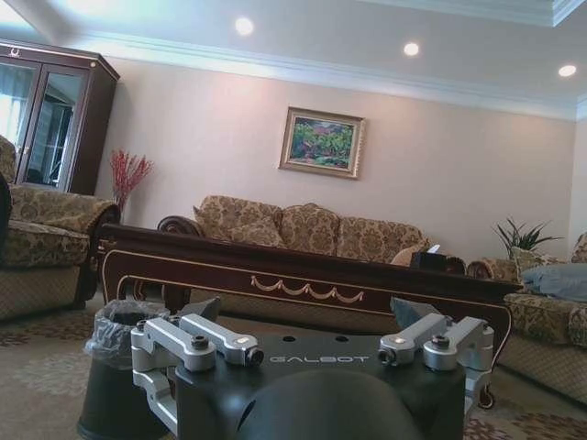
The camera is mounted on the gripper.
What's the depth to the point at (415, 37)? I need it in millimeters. 3120 mm
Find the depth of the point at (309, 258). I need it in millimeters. 1405 mm
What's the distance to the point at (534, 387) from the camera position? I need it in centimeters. 181.6 cm
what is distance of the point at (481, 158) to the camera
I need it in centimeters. 366.9 cm
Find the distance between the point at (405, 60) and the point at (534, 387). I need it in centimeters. 294.8 cm
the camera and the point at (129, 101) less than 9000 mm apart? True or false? True
